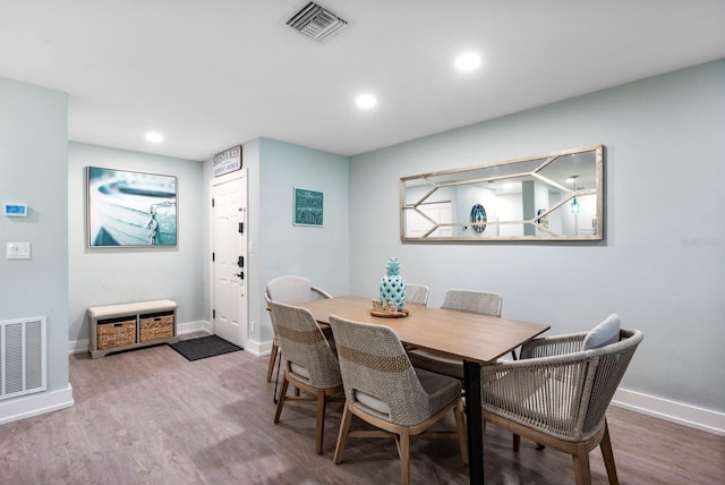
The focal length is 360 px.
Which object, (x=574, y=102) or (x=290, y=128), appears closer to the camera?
(x=574, y=102)

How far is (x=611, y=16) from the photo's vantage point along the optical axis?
73.5 inches

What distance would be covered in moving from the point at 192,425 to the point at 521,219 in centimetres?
308

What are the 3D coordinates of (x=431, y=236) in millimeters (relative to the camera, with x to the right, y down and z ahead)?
(750, -68, 3889)

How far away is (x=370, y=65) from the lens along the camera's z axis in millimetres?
2387

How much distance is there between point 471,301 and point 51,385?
3.23 meters

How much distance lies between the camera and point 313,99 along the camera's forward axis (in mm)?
2951

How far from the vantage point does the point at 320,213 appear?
4.54 meters

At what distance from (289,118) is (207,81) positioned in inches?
35.9

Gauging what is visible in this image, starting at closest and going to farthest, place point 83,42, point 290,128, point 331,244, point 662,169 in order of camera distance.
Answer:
point 83,42 < point 662,169 < point 290,128 < point 331,244

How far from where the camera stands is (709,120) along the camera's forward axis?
7.73ft

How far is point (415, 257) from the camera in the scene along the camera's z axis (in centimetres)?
405

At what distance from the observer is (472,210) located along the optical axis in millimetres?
3508

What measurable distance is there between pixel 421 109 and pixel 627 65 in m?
1.47

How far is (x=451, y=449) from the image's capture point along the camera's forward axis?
215 centimetres

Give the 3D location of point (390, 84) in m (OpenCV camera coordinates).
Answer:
(0.21, -1.19, 2.68)

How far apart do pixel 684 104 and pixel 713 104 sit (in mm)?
143

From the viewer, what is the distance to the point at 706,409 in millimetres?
2363

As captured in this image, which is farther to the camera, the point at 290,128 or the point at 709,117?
the point at 290,128

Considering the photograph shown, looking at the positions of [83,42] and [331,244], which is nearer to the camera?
[83,42]

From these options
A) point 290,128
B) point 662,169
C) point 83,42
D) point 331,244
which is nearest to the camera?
point 83,42

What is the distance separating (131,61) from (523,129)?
3.08m

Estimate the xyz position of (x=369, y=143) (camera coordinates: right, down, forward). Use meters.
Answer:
(0.09, -1.19, 4.25)
